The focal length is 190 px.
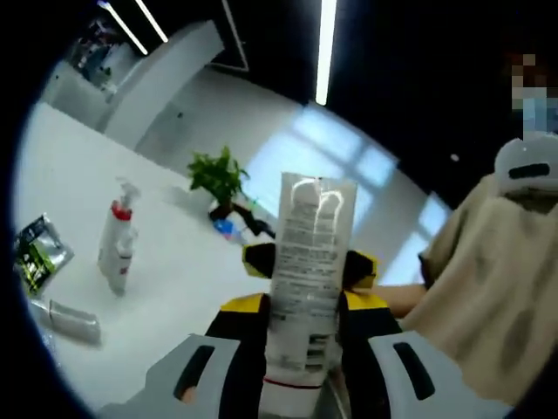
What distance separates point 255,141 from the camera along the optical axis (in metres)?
2.400

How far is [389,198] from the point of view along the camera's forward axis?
2.304 meters

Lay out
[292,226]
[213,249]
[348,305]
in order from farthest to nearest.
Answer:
[213,249]
[292,226]
[348,305]

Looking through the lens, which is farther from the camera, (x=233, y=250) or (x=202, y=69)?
(x=202, y=69)

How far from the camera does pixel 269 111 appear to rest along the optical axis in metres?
2.440

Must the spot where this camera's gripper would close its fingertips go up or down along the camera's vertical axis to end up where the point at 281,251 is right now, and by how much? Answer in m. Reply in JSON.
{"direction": "up", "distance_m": 0.028}

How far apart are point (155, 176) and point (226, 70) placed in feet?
10.224

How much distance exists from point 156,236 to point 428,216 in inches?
117.43

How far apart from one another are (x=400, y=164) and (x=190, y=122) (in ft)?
11.036

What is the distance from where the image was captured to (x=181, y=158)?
2.372 meters

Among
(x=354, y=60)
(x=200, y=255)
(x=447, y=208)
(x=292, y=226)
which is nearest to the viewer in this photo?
(x=292, y=226)

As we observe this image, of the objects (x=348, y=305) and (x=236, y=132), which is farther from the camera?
(x=236, y=132)

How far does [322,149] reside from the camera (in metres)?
2.386

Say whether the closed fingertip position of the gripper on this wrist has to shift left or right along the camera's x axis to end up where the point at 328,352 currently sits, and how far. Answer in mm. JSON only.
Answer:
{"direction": "right", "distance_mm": 23}

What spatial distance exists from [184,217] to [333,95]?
2.538 metres

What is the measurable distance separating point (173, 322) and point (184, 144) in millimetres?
2962

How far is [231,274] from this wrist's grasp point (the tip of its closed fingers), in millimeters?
536

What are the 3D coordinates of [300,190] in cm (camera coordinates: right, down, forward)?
(0.2, -1.6, 12.4)

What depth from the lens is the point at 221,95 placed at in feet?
8.095

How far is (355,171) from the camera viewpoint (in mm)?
2354

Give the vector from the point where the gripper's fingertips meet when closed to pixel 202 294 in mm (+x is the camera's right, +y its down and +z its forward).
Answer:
(-227, 143, 254)

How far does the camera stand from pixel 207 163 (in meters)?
0.915

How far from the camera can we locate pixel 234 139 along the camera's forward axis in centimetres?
240.1

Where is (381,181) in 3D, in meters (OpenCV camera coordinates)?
(1.156, -0.465, 2.330)

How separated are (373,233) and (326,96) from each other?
1885mm

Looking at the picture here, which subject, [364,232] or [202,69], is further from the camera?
[202,69]

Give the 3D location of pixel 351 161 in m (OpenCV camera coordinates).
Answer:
(0.742, -0.731, 2.366)
